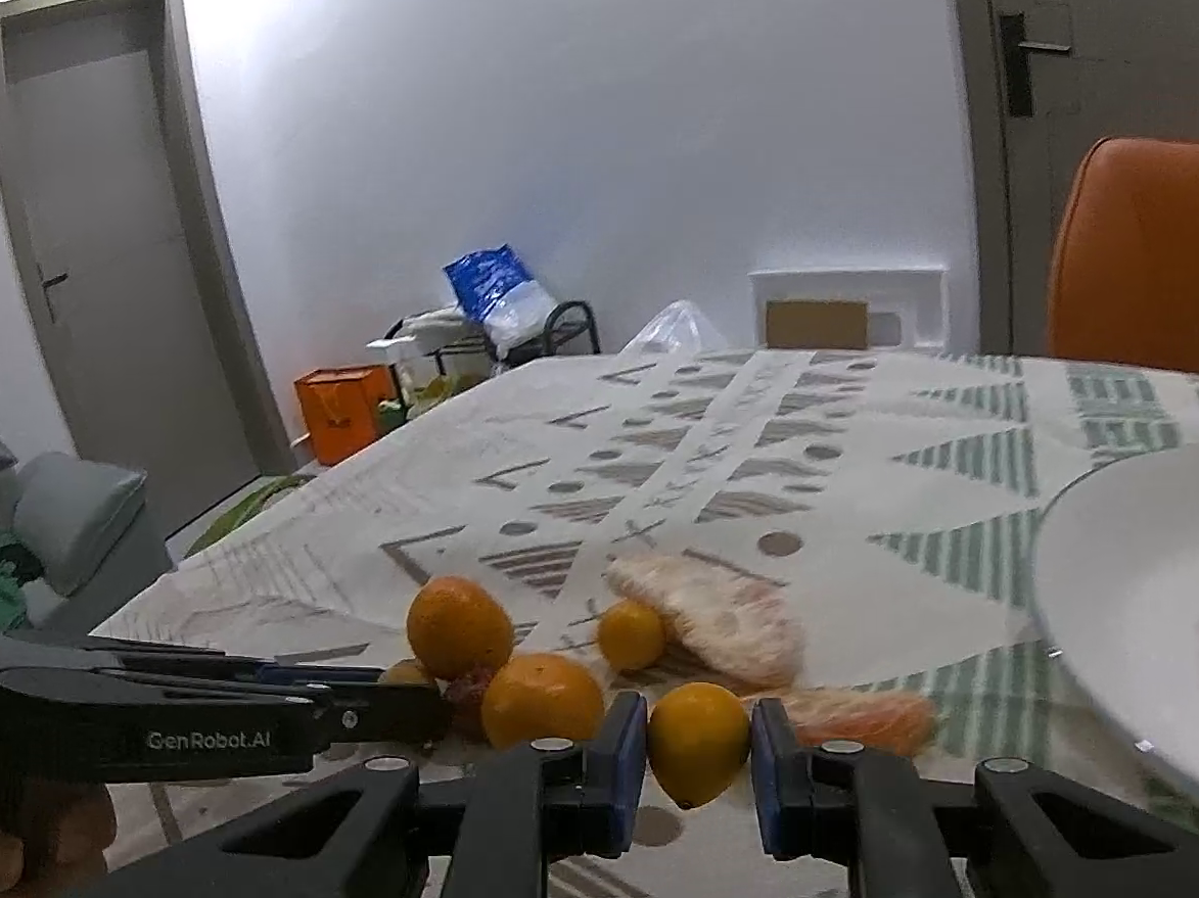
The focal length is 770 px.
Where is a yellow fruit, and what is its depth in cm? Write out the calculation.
Position in the image: (696, 728)
Edge pixels: (698, 683), (698, 805)
Size in the image = 805 - 683 = 122 px
True size ≈ 2.1 cm
Depth = focal length * true size / size in the image = 770 * 2.1 / 122 = 13.3 cm
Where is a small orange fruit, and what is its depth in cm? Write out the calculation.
Position in the image: (538, 696)
Edge pixels: (482, 703), (602, 694)
Size in the image = sqrt((602 - 482)^2 + (703 - 694)^2) = 120 px
True size ≈ 3.6 cm
Depth = focal length * true size / size in the image = 770 * 3.6 / 120 = 23.1 cm
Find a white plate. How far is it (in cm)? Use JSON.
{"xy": [1128, 544], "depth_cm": 24.8}
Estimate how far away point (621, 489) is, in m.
0.379
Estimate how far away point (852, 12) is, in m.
1.336
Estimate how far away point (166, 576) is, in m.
0.377
